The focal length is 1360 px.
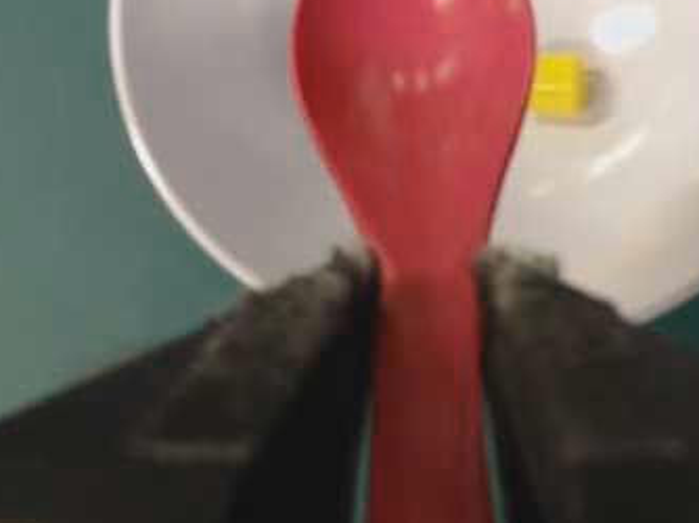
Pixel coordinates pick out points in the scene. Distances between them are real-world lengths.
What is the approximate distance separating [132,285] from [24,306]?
27 mm

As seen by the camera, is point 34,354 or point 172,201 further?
point 34,354

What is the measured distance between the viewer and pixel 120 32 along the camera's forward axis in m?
0.281

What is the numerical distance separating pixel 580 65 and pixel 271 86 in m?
0.072

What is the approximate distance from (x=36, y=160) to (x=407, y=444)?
0.213 meters

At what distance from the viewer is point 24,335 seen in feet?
1.084

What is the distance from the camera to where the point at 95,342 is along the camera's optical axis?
0.327m

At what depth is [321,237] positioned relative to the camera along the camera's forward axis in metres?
0.298

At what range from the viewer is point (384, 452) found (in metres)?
0.152

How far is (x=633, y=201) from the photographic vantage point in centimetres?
30.6

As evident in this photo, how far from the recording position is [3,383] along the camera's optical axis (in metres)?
0.328

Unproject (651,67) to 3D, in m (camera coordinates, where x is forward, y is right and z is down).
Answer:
(0.318, 0.072, -0.046)

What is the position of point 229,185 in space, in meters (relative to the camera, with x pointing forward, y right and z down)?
(0.289, -0.025, -0.016)

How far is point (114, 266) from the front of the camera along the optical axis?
332mm

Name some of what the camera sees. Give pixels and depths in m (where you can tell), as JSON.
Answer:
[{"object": "spoon", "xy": [415, 99]}, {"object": "block", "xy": [561, 86], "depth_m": 0.306}]

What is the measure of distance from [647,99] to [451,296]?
17.0cm

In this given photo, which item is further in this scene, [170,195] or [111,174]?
[111,174]
